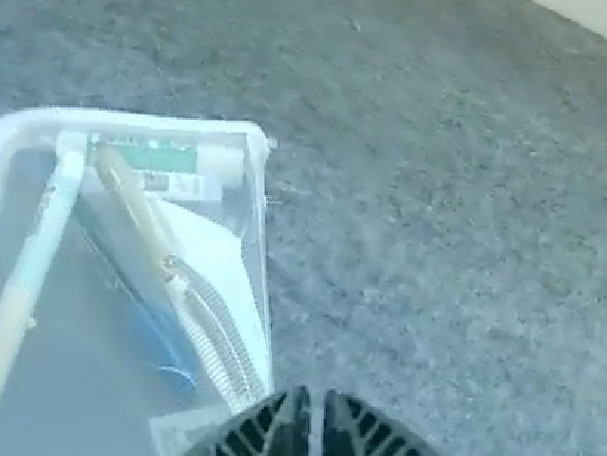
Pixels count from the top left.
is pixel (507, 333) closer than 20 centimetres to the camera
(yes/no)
no

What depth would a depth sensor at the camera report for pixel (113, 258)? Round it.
29 centimetres

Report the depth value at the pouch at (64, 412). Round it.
26 centimetres

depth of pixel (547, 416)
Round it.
29 centimetres

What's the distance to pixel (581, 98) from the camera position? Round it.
43 centimetres

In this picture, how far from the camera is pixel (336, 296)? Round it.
31 centimetres

